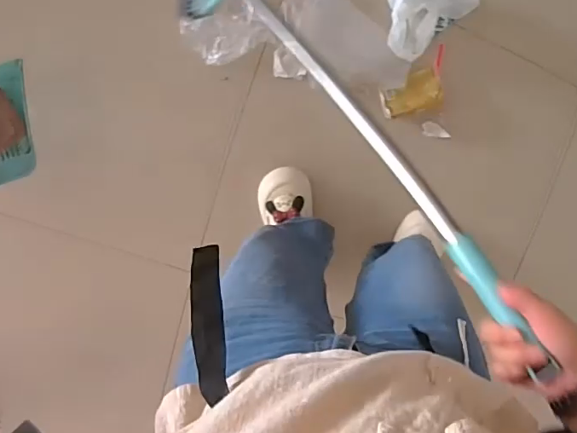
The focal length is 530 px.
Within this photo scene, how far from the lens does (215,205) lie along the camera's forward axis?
1.192m

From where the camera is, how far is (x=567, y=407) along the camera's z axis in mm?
349

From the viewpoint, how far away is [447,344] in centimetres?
54.2

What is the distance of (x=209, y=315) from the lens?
0.475 m

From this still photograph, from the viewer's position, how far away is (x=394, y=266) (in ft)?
2.410

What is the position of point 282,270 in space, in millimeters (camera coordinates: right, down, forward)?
(-8, 73, 705)

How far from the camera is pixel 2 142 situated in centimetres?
100.4

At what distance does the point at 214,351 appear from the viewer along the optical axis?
42.8 centimetres

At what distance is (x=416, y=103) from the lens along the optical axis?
108.3cm

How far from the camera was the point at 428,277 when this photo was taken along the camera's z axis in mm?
662
